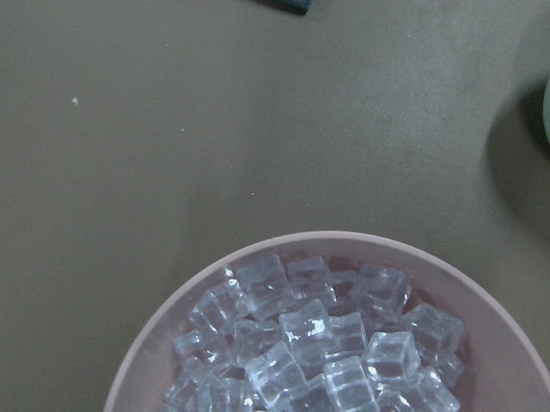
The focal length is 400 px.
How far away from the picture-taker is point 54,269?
0.912 ft

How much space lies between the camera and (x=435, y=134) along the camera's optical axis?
0.939 feet

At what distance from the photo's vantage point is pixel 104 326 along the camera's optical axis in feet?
0.89

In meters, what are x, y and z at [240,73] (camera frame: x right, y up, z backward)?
(-0.027, 0.098, -0.296)

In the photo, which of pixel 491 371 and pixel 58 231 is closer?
pixel 491 371

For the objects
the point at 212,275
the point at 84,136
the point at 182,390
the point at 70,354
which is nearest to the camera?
the point at 212,275

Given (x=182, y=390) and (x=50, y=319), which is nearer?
(x=182, y=390)

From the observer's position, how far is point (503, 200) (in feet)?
0.91

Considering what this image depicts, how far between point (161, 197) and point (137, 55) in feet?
0.37

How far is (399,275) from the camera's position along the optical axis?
0.21 m

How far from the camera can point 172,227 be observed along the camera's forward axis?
11.04 inches

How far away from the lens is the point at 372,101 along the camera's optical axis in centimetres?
29.1

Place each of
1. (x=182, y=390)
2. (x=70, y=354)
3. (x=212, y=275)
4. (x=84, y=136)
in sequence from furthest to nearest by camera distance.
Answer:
(x=84, y=136), (x=70, y=354), (x=182, y=390), (x=212, y=275)

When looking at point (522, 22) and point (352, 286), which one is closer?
point (352, 286)

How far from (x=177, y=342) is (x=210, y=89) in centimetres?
17.9

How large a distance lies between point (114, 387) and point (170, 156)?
16.0 centimetres

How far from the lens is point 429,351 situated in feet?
0.67

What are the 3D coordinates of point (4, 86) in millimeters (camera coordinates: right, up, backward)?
(-205, 90, -298)

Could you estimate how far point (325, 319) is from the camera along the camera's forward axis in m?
0.21

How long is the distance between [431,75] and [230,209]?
0.18m

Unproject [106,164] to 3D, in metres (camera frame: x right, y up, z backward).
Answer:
(-0.123, 0.029, -0.288)

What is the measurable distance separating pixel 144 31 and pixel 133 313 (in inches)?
8.25

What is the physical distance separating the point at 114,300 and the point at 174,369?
82mm
